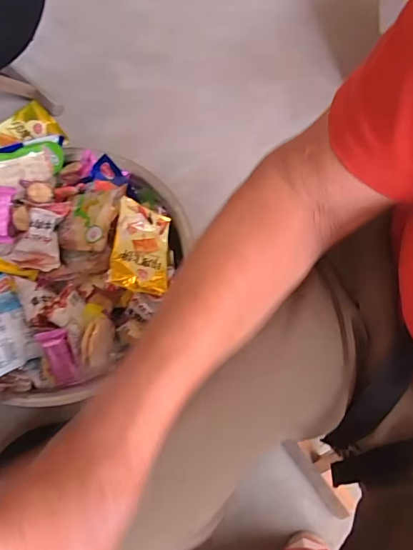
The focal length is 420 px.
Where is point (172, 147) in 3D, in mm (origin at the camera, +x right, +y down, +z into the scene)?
(-78, -291, 959)

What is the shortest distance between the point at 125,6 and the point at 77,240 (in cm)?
79.2

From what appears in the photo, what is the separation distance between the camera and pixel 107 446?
0.647 feet

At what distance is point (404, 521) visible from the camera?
0.35 meters

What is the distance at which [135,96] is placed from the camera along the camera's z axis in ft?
3.33

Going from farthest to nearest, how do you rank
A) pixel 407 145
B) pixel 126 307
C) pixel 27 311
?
pixel 126 307
pixel 27 311
pixel 407 145

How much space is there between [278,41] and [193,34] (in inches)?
8.92

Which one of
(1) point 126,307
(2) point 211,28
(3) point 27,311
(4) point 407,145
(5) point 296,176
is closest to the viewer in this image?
(4) point 407,145

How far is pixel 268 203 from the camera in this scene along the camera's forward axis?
28.4 centimetres

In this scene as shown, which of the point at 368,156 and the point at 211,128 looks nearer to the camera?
the point at 368,156

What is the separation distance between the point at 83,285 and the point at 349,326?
463 millimetres

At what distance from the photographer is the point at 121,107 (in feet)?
3.30

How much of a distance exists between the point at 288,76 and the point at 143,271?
2.245 ft

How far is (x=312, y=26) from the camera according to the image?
1.11 meters

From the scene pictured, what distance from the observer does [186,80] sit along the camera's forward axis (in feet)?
3.41

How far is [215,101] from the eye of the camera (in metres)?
0.98

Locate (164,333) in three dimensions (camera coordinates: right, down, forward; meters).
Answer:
(-0.024, 0.034, 0.240)

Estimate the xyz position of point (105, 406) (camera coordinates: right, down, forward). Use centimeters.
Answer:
(-5.0, 6.6, 20.9)

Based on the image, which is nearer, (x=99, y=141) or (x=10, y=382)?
(x=10, y=382)

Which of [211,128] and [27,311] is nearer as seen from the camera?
[27,311]

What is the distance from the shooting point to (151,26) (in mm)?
1092

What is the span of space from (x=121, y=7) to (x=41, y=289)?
0.86 meters
